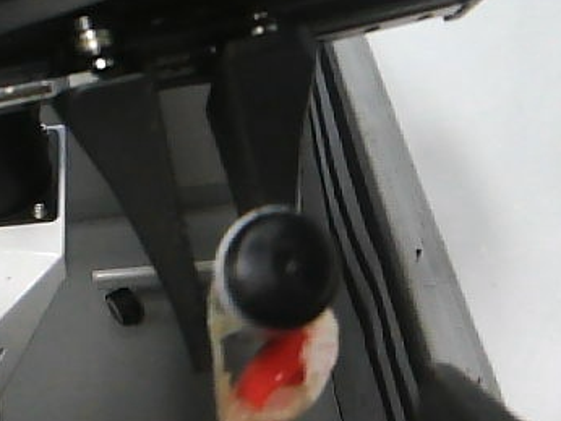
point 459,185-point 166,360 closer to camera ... point 459,185
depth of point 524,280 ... 12.0 in
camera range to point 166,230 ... 7.0 in
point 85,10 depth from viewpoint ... 6.8 in
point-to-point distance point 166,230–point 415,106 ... 9.1 in
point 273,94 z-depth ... 7.1 in
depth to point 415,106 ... 15.1 in
